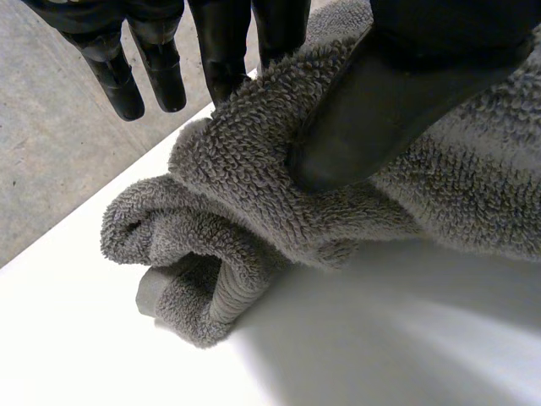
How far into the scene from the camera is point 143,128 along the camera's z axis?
0.678 meters

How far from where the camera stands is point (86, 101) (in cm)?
61.3

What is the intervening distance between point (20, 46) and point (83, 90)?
10.6 centimetres

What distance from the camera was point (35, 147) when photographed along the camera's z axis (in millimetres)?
586

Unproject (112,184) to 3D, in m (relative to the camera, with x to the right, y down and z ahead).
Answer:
(-0.301, -0.040, 0.629)

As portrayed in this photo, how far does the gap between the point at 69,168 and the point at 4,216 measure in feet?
0.439

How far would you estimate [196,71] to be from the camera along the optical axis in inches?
27.91

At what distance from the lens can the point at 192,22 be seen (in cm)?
68.1

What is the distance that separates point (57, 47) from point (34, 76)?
65mm

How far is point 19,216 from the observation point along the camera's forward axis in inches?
23.45

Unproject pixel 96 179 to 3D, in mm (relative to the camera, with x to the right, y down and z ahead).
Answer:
(-344, -51, 651)

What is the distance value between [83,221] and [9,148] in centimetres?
18.1

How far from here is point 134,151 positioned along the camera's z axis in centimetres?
67.7

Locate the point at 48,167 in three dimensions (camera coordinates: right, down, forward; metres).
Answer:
(-0.408, -0.071, 0.603)

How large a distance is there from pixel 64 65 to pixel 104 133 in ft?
0.425

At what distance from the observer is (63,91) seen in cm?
59.1

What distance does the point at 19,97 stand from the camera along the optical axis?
1.834 ft

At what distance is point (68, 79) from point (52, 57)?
41 mm
